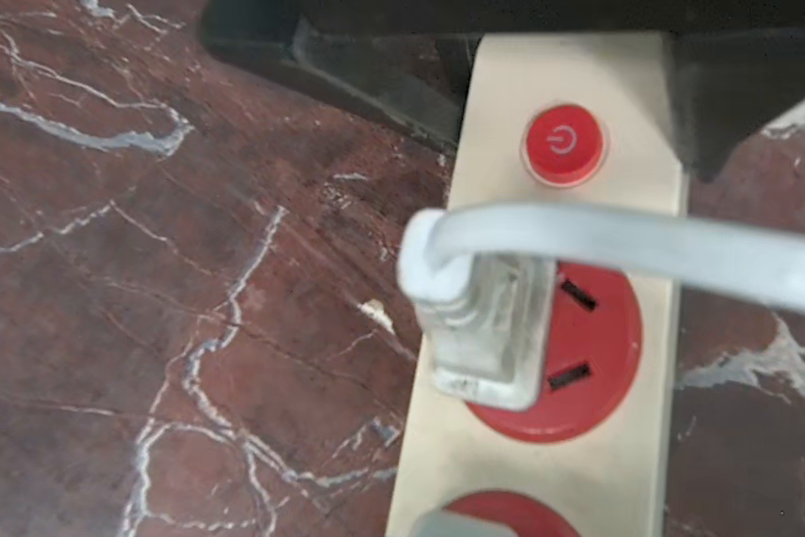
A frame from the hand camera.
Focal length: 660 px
<question>Would someone who claims the power strip lies left of the image centre be mistaken?</question>
<answer>yes</answer>
<question>Is the power strip neither right of the centre nor in the exact middle of the photo?</question>
<answer>no</answer>
